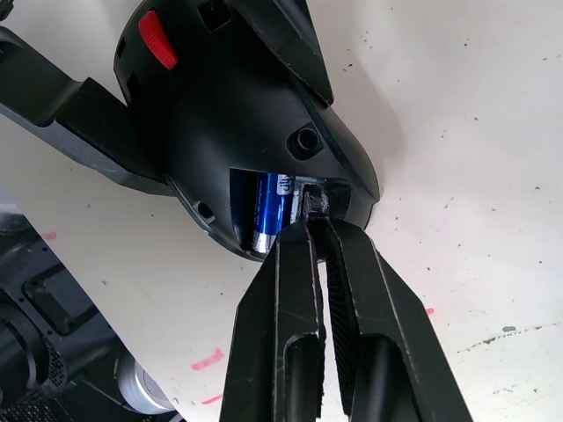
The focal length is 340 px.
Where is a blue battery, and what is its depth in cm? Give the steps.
Position in the image: (274, 193)
Opposite edges: (255, 212), (290, 214)
Span in pixels = √((290 - 255)² + (214 - 212)²) = 35 px
Real span ≈ 1.2 cm
Distance = focal length · real span / span in pixels = 340 · 1.2 / 35 = 11.7 cm
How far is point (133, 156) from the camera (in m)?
0.110
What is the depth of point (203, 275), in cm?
15.2
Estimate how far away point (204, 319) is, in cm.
16.1
